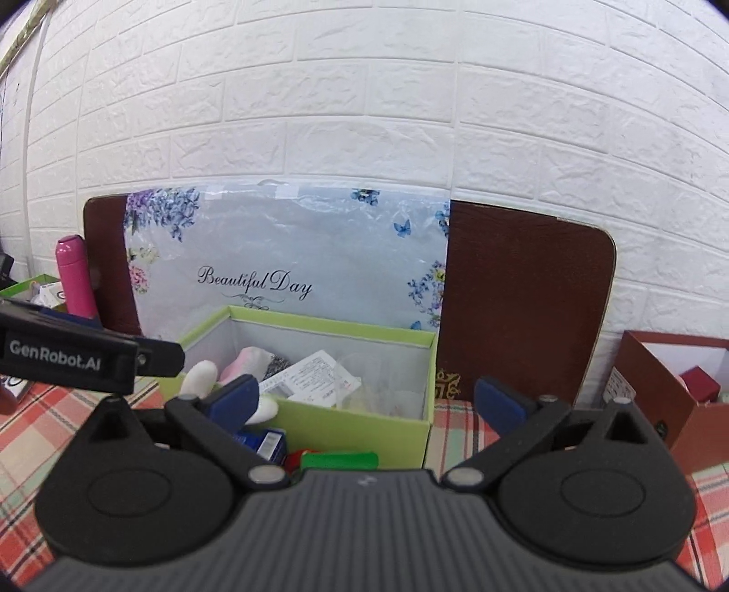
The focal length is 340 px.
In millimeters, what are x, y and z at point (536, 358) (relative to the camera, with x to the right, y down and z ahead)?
(212, 79, 375)

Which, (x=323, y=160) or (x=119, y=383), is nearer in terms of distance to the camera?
(x=119, y=383)

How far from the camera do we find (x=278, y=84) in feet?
1.164

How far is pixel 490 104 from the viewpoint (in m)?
0.320

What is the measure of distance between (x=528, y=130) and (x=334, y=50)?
247mm

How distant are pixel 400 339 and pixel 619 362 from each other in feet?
0.987

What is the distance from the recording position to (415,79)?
326mm

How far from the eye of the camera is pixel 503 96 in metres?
0.313

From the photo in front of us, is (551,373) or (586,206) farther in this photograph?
(551,373)

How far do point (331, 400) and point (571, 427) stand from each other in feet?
0.939

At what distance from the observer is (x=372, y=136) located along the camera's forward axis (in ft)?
1.177

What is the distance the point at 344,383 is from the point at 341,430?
0.114 m

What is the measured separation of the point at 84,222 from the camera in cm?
47.4

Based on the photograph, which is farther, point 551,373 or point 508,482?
point 551,373

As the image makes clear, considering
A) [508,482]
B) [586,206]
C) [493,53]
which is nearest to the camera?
[508,482]

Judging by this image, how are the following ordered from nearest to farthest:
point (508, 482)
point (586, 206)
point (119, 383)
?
1. point (508, 482)
2. point (119, 383)
3. point (586, 206)

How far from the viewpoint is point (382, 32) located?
31.2 cm

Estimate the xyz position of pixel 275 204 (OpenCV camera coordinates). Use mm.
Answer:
(-106, -106, 381)

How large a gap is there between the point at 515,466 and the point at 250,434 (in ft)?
0.838

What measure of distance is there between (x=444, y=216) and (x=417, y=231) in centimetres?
3.4

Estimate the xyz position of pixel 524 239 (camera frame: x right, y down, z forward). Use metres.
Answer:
(0.174, -0.060, 0.340)

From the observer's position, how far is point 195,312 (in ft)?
1.494

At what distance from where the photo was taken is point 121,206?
0.435 meters
